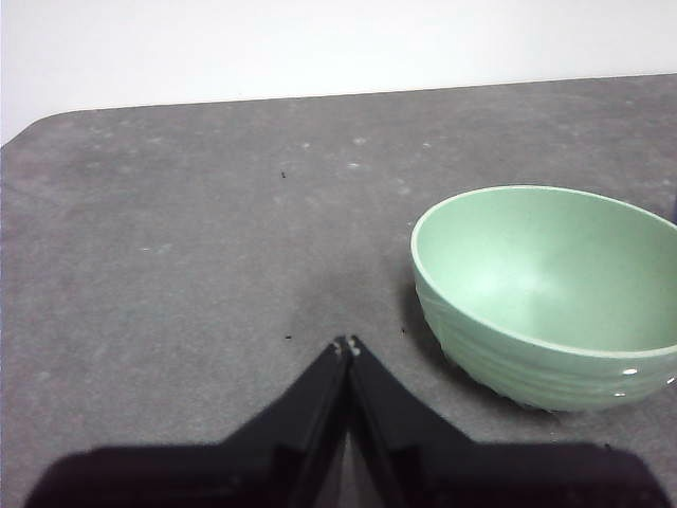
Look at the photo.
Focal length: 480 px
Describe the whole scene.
A dark grey, slightly marked surface fills most of the view, with a plain white background behind it. An empty pale green bowl sits on the right, partly cut off by the edge of the photo, and a bit of something dark shows at the right edge behind it. The black fingers of a gripper meet at the bottom centre.

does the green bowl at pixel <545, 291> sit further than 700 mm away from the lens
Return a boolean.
False

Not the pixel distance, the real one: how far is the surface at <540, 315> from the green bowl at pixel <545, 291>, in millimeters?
17 mm.

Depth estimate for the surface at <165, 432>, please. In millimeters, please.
247 mm.

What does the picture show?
A pale green bowl sits on a dark grey surface, with a black gripper at the bottom of the view.

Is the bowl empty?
Yes, the bowl has nothing in it.

